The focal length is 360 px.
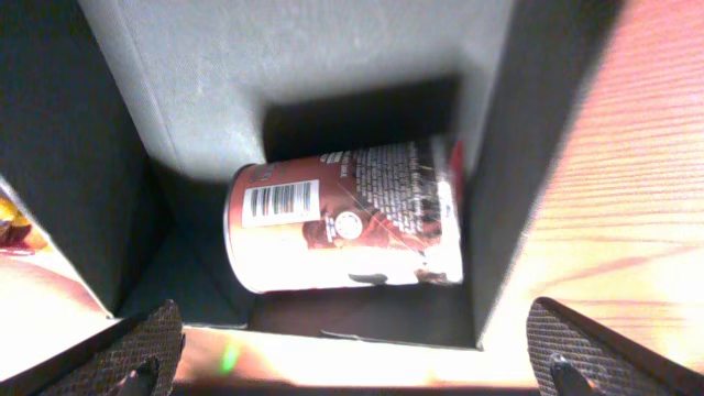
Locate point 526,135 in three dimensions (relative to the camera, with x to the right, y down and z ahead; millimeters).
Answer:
(63, -21, 126)

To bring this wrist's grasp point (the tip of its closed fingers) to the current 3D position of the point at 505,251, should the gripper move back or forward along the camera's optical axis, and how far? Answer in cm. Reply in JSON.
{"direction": "forward", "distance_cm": 4.3}

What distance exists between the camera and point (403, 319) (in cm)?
17.3

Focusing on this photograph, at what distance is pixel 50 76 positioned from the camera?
0.149m

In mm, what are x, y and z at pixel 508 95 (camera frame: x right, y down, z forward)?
(66, -42, 148)

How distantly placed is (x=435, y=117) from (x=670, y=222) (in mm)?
158

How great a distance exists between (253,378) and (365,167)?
354mm

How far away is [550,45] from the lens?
10.9cm

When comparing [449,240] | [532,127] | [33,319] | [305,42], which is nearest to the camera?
[532,127]

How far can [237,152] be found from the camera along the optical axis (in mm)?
208

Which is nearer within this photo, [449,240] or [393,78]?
[449,240]

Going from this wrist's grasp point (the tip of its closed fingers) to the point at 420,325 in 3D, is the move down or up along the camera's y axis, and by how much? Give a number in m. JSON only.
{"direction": "down", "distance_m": 0.027}

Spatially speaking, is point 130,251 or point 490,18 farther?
point 130,251

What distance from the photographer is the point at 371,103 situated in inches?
7.07

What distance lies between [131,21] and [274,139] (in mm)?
86

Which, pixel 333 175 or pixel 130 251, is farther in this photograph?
pixel 130 251

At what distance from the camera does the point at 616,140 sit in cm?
18.0

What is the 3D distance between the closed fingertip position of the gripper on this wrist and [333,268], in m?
0.065

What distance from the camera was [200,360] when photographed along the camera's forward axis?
391 mm

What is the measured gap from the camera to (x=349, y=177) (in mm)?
154

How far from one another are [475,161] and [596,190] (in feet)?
0.241

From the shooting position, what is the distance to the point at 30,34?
14.1 centimetres

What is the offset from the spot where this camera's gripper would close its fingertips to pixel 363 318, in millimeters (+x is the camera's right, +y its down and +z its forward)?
(8, 26, 82)

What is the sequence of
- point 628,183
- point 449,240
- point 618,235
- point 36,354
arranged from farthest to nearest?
point 36,354 → point 618,235 → point 628,183 → point 449,240

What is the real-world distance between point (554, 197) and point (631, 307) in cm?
13.2

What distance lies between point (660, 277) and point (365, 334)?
0.698 ft

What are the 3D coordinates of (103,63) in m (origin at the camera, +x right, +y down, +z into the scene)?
(-0.124, -0.067, 0.179)
